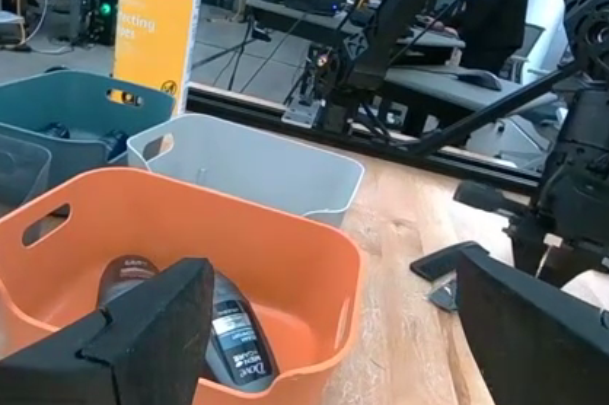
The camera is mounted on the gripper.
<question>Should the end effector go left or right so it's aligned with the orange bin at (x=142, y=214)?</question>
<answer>left</answer>
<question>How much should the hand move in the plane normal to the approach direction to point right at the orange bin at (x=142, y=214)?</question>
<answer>12.2 centimeters to the left and 8.8 centimeters down</answer>
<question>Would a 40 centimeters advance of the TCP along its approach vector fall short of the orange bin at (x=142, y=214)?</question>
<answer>no</answer>
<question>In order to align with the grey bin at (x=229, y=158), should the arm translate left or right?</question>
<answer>left</answer>
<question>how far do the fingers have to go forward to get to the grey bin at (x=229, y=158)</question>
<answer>approximately 39.5 centimeters</answer>
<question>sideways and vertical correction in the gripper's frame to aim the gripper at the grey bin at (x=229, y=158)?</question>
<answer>7.7 centimeters to the left and 9.4 centimeters down</answer>
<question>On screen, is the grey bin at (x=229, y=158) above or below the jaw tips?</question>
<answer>above</answer>
